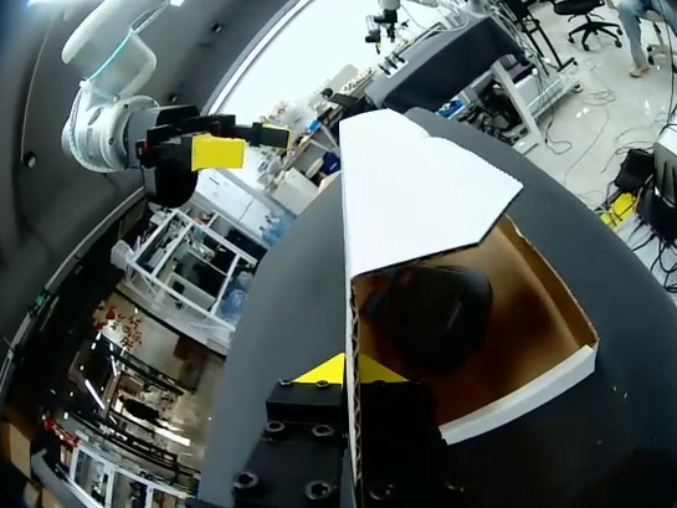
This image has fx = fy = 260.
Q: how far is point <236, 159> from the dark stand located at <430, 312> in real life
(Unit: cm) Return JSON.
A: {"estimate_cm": 17.2}
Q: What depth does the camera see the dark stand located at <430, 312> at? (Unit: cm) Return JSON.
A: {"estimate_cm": 16.9}
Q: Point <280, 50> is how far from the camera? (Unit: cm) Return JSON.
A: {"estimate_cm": 356.4}
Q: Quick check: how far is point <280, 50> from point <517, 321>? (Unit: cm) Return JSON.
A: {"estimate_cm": 517.4}
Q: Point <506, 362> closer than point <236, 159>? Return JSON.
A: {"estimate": true}
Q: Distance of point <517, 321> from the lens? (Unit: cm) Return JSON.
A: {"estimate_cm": 12.8}
